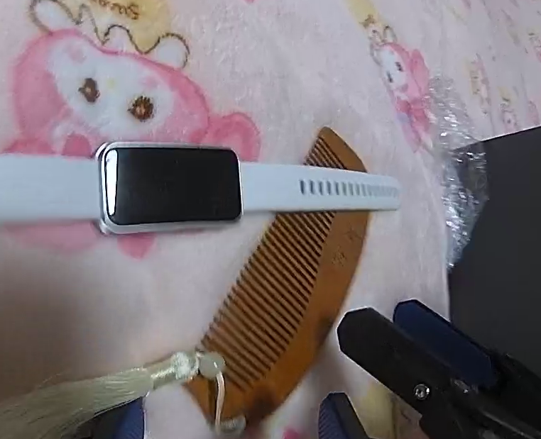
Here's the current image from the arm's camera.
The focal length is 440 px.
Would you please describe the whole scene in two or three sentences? A brown comb with a pale tassel lies on a pink and cream fabric printed with cartoon characters. A white-strapped watch with a blank black screen rests across the top of the comb. Dark gripper parts show at the lower right, with a large dark object and some clear bubble-like plastic at the right edge.
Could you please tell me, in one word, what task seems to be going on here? Grasping
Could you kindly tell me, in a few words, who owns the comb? I can't tell from the photo.
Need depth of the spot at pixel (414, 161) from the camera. About 24 cm
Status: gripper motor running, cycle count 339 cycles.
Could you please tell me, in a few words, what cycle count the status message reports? 339 cycles
